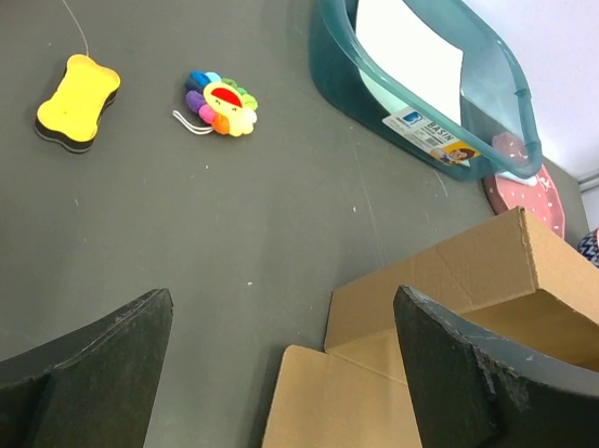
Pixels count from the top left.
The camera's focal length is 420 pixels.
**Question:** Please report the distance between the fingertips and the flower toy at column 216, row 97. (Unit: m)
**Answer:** It's 0.271 meters.

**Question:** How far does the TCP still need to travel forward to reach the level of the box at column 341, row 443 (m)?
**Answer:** I'd say 0.017 meters.

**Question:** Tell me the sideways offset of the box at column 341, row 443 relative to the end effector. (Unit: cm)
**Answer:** Just about 5.1 centimeters right.

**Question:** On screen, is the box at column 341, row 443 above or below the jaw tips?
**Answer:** In the photo, the box at column 341, row 443 is below the jaw tips.

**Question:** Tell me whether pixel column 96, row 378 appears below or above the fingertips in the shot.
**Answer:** In the shot, pixel column 96, row 378 is below the fingertips.

